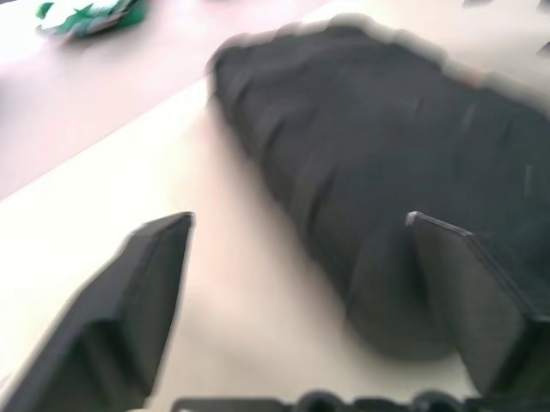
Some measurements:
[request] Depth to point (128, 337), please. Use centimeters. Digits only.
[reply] 6.4
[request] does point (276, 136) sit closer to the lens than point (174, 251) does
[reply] No.
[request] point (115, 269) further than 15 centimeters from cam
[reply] No.
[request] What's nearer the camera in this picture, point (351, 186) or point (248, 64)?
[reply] point (351, 186)
